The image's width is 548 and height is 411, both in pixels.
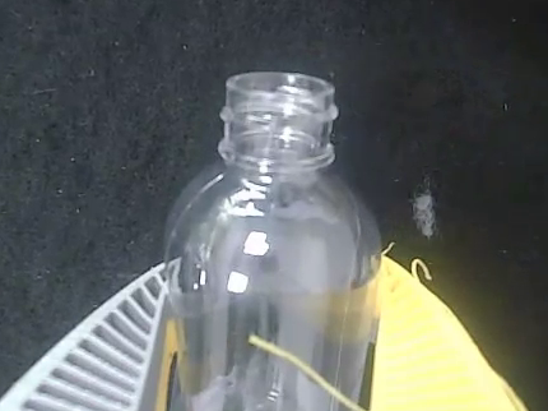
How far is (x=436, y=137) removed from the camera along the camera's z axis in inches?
6.83

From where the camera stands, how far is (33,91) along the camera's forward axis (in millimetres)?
171

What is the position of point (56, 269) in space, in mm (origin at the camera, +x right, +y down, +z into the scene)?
(-66, 20, 177)

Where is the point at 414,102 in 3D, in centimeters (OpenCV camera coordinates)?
(4.2, -3.1, 17.2)

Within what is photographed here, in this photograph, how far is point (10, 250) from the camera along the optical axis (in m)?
0.176

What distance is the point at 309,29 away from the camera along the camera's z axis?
6.68 inches

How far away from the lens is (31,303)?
17.8cm

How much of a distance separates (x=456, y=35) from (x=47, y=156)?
12.6cm

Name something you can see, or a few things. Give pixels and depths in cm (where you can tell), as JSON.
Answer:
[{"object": "clear bottle", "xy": [270, 217]}, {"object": "black table", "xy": [29, 50], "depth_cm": 17.0}]

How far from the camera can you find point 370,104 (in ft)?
0.565

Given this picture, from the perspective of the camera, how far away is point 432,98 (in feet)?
0.565

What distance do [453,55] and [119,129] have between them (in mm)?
101

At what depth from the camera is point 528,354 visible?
0.592ft

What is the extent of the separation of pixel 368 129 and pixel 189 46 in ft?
0.192

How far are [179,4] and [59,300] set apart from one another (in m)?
0.096
